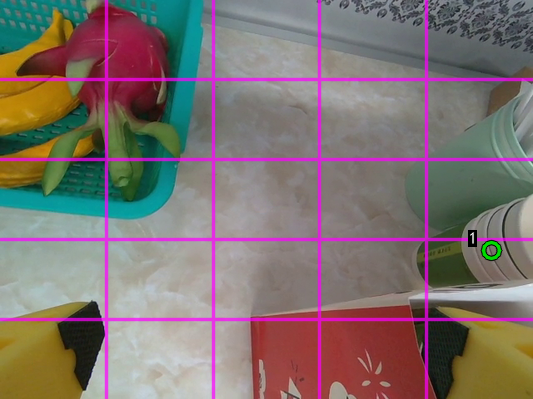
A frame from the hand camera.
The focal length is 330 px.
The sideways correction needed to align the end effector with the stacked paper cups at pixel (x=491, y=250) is 7.9in to the right.
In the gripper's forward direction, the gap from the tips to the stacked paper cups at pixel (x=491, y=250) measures 6.6in.
